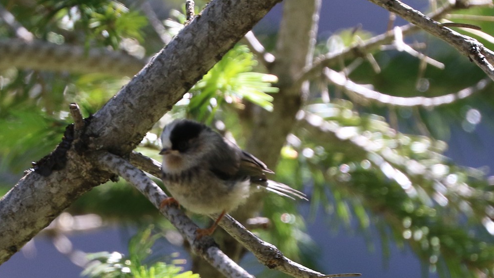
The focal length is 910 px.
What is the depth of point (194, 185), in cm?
50.4
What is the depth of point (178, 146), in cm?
50.8
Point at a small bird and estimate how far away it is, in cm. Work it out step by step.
Pixel: (211, 172)
Opposite edges: (161, 149), (304, 198)
Size in the image = sqrt((304 - 161)**2 + (198 - 149)**2) = 151 px
True size ~ 8.5 cm
Distance = focal length * true size / size in the image = 910 * 8.5 / 151 = 51.2 cm
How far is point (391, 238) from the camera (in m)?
0.574
